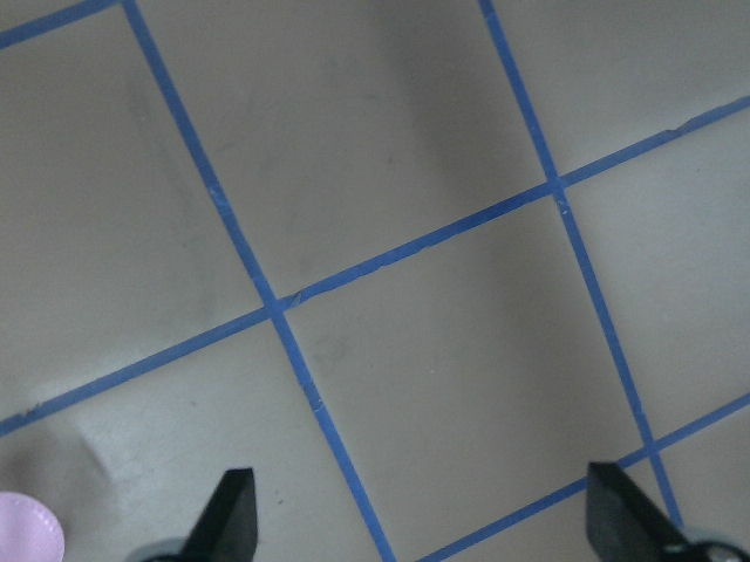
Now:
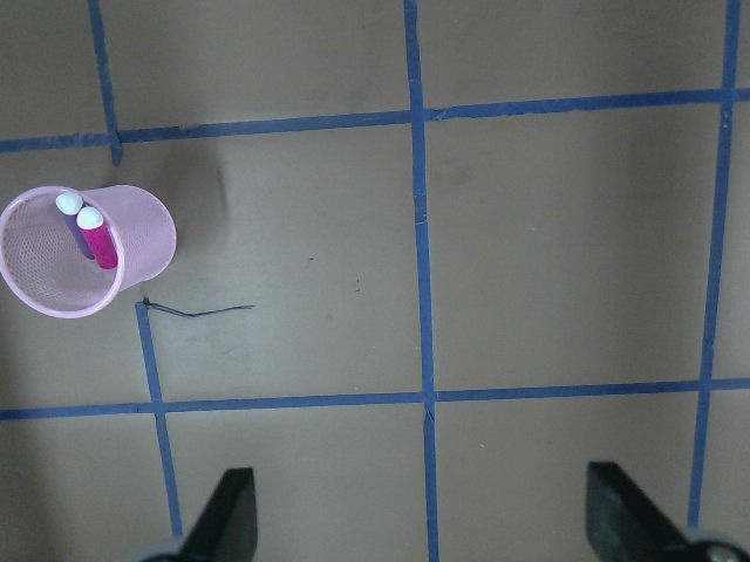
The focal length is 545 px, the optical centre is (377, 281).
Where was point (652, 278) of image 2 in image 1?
[560, 371]
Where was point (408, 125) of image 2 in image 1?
[268, 322]
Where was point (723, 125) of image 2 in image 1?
[563, 212]
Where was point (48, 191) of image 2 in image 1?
out of view
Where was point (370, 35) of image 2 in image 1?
[195, 250]
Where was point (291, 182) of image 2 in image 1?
[166, 422]
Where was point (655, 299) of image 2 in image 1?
[571, 389]
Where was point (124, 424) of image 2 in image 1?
out of view
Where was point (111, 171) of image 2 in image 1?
out of view
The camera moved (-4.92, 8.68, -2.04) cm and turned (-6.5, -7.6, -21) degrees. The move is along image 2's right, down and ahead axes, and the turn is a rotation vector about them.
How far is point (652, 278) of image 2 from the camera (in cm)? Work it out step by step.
In image 1: (560, 371)
Lens distortion: small
Without the rotation = (560, 371) rotated by (6.5, 7.6, 21) degrees = (603, 387)
Shift in y = 387 - 278 = 109 px
Pixels from centre = 387 - 281 = 106 px
Depth = (focal length * move down - pixels from centre * move ahead) / shift = (545 * 8.68 - 106 * (-2.04)) / 109 = (4730.6 - (-216.24)) / 109 = 4946.84 / 109 = 45.4 cm
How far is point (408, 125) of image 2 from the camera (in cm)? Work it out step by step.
In image 1: (268, 322)
Lens distortion: small
Without the rotation = (268, 322) rotated by (6.5, 7.6, 21) degrees = (344, 233)
Shift in y = 233 - 125 = 108 px
Pixels from centre = 233 - 281 = -48 px
Depth = (focal length * move down - pixels from centre * move ahead) / shift = (545 * 8.68 - (-48) * (-2.04)) / 108 = (4730.6 - 97.92) / 108 = 4632.68 / 108 = 42.9 cm
